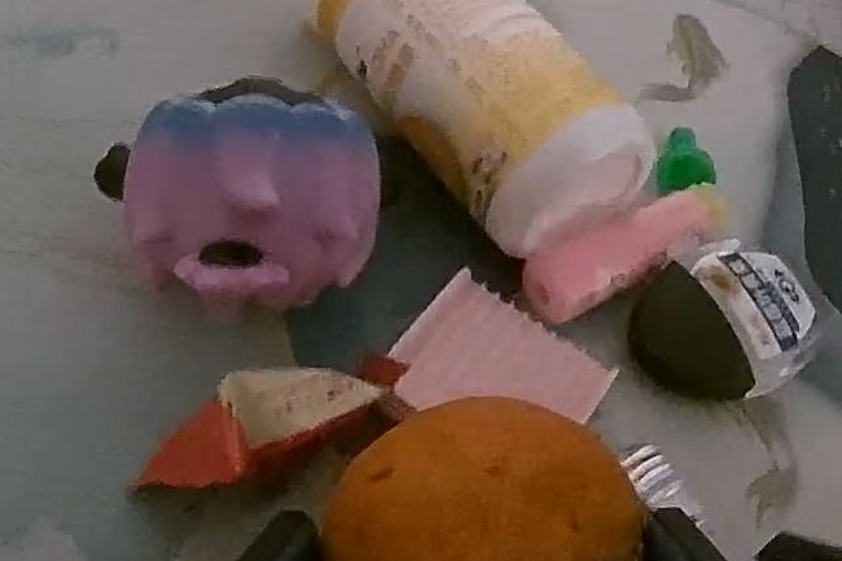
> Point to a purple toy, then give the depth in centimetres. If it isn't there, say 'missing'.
(251,202), 17 cm
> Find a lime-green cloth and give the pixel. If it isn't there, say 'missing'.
missing
